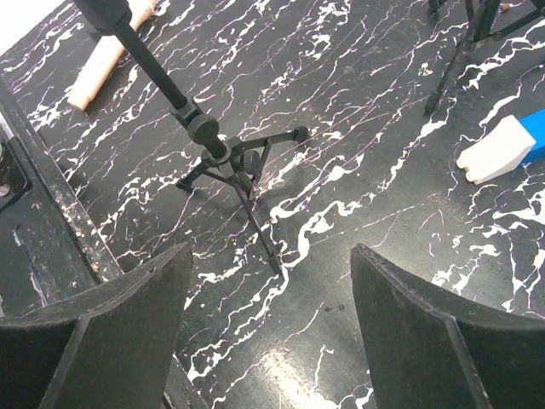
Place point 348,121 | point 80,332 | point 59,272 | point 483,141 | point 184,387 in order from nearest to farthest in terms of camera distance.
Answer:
point 80,332, point 483,141, point 184,387, point 348,121, point 59,272

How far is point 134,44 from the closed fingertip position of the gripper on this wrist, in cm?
14.3

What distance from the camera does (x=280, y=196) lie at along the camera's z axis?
0.371 meters

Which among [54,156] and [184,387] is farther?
[54,156]

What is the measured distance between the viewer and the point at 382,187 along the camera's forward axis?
1.124 ft

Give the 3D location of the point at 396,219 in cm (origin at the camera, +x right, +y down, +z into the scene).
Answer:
(12.1, 1.1, 32.7)

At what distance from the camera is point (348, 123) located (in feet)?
1.250

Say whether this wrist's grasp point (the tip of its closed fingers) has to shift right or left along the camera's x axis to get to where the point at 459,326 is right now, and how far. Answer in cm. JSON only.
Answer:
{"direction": "right", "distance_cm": 3.7}

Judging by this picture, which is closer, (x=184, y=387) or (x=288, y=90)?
(x=184, y=387)

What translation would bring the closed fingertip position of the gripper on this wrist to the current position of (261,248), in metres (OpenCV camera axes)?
(-0.010, 0.023, 0.206)

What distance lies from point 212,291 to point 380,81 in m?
0.306

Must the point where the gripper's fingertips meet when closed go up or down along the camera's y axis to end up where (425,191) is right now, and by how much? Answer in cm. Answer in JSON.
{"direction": "up", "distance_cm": 3.6}

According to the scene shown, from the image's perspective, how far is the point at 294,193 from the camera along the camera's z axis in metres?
0.368

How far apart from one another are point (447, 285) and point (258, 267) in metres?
0.178

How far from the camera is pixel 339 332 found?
0.305m

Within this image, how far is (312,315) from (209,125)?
19.7 centimetres

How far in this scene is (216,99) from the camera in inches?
17.74

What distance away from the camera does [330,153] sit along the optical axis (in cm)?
37.3

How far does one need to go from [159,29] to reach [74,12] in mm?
230

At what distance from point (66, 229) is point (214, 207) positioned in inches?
8.52

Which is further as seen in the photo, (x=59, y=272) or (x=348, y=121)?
(x=59, y=272)

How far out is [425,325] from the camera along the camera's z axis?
0.251 feet

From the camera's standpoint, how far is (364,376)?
286mm

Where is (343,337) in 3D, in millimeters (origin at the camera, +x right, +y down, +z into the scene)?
(64, 118, 302)

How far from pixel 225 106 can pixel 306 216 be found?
195 mm

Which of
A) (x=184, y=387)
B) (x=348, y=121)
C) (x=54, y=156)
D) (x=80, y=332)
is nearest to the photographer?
(x=80, y=332)

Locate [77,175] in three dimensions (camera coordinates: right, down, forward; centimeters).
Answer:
(-27.8, -4.7, 47.2)
